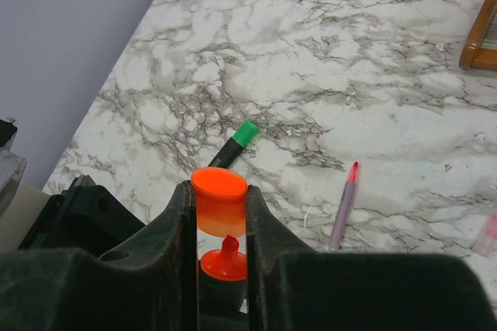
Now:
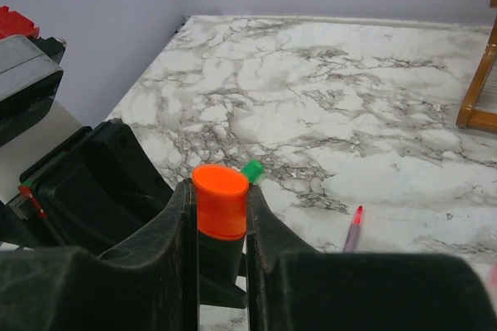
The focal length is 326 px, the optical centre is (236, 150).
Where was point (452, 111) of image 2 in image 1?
[457, 49]
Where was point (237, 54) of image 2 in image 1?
[226, 3]
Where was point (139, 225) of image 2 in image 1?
moved
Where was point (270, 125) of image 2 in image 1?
[263, 80]
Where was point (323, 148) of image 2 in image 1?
[318, 103]
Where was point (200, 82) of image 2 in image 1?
[190, 39]
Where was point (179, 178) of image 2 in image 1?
[178, 145]
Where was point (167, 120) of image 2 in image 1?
[161, 84]
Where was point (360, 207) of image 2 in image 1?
[356, 163]
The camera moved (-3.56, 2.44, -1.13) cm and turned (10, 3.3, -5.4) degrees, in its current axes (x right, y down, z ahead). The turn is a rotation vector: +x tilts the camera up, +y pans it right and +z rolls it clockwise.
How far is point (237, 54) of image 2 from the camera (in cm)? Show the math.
Match in image 1: (226, 3)
Lens distortion: small
Without the rotation = (226, 3) rotated by (-10, -3.3, 5.4) degrees = (219, 66)
Parallax in x = 219 - 237 = -18 px
Pixels from centre = 219 - 236 = -17 px
Depth = (focal length * move right - pixels from centre * move ahead) / parallax = (326 * (-3.56) - (-17) * (-1.13)) / (-18) = (-1160.56 - 19.21) / (-18) = -1179.77 / (-18) = 65.5 cm
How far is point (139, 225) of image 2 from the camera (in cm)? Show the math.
Match in image 1: it moved, so can't triangulate
Estimated depth ≈ 17.8 cm
